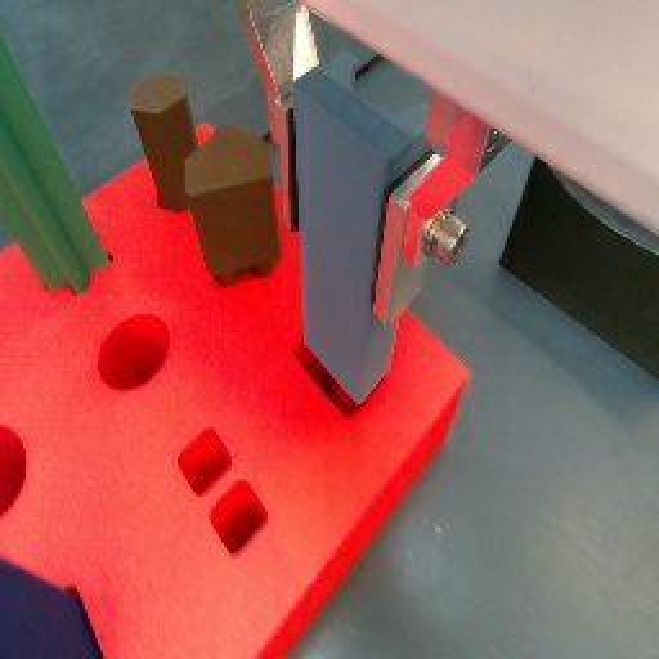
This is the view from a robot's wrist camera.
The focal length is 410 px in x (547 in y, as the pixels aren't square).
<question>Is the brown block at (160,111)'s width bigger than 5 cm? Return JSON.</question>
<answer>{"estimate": false}</answer>
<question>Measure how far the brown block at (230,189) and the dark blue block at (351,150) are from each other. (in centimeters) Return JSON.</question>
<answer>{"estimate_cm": 8.6}</answer>
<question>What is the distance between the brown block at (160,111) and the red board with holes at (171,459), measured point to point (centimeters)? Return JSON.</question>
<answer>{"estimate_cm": 13.5}</answer>
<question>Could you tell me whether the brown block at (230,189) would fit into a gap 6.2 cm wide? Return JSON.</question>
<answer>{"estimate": true}</answer>
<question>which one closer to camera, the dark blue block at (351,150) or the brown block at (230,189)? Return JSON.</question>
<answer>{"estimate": "dark blue block"}</answer>
